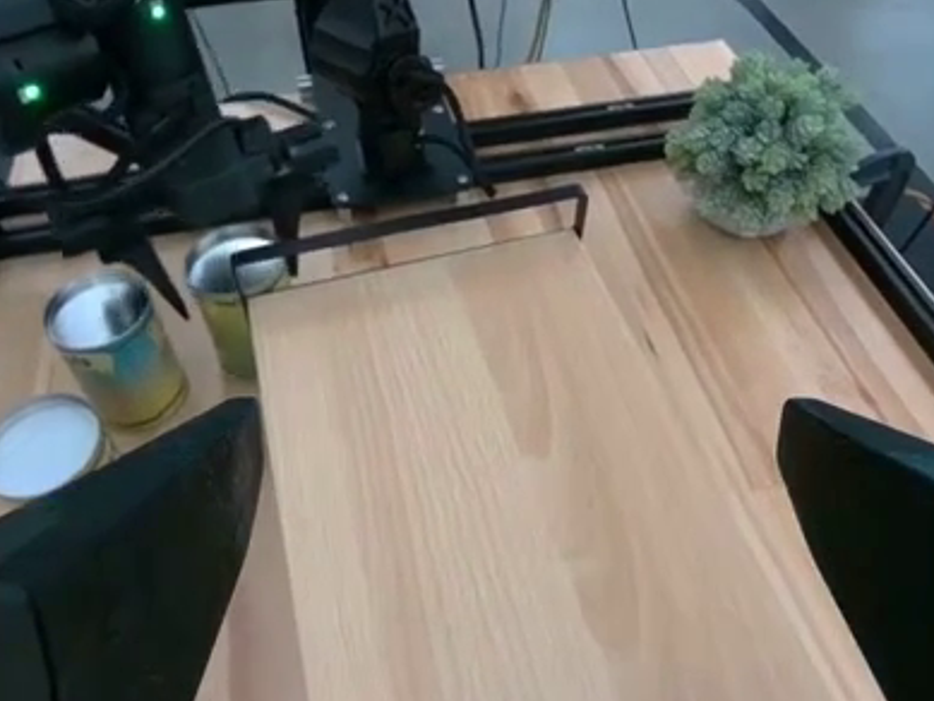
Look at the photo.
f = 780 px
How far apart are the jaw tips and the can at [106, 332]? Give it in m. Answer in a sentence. The Euclidean distance from the gripper fingertips to the can at [106, 332] is 0.447 meters.
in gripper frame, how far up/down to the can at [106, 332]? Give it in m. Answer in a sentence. The gripper's vertical error to the can at [106, 332], expressed in its own frame, is 0.140 meters down.
